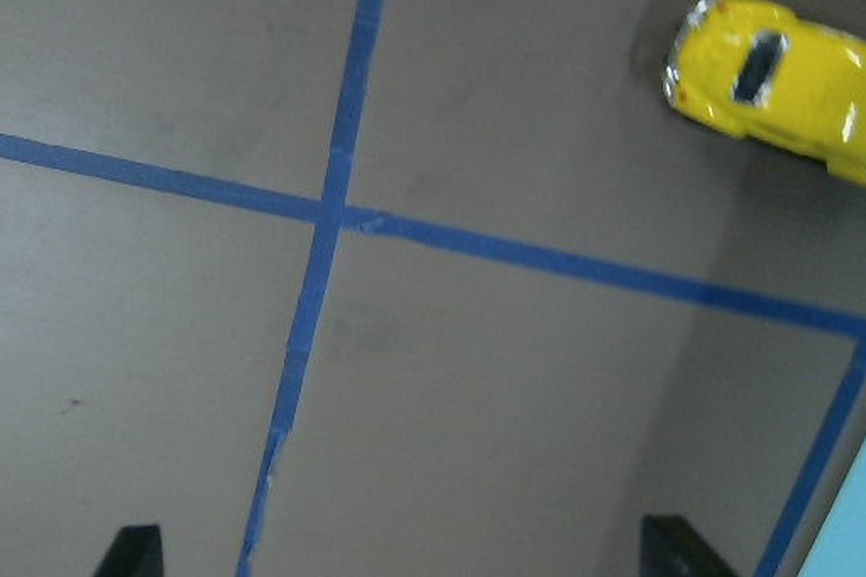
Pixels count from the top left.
**gap between jaw tips and the car? A rough figure will do. Say it as you would aloud.**
Twenty-two centimetres

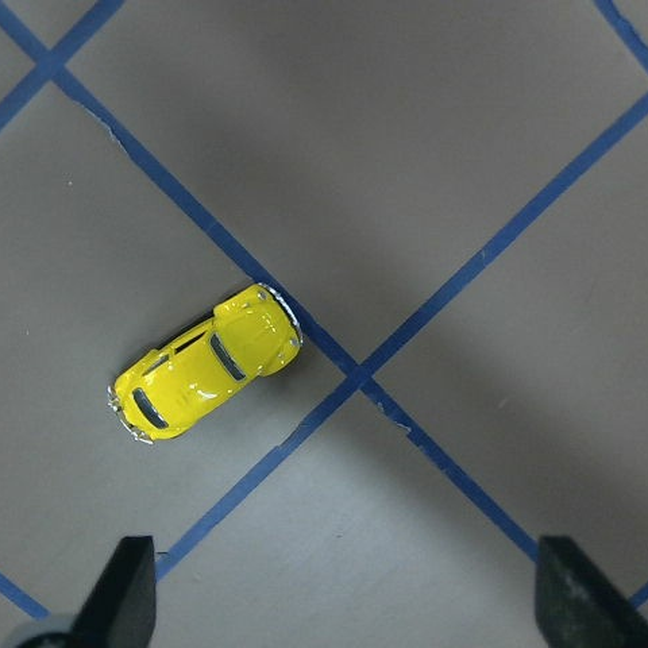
**gap between jaw tips and the car? A rough figure will do. Say it as you would aloud.**
Eighteen centimetres

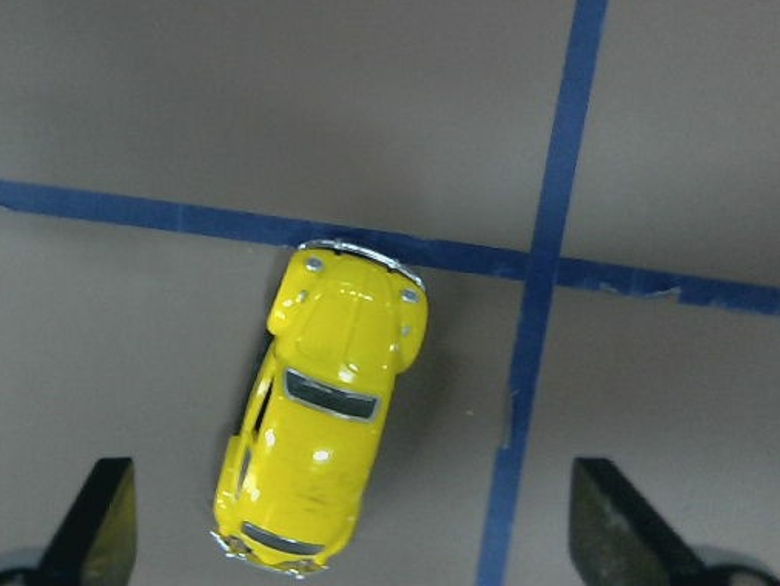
**gap between jaw tips and the car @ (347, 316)? A rough figure will do. Say it as you would aloud.**
Five centimetres

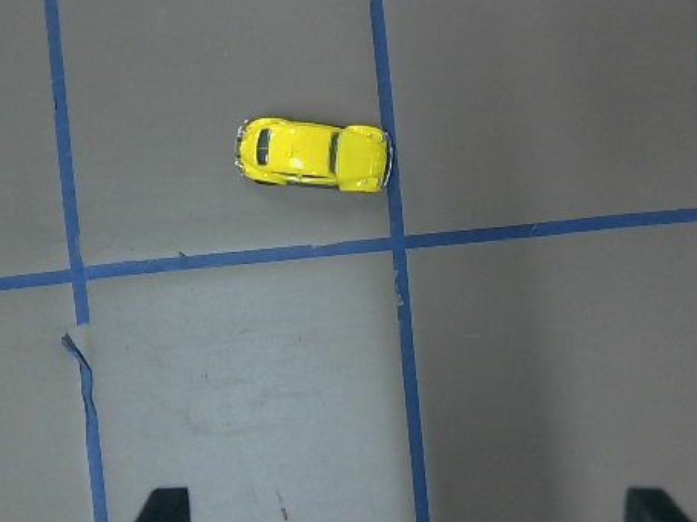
**gap between jaw tips and the car? A rough figure will do. Say it as you would aloud.**
Thirty-six centimetres

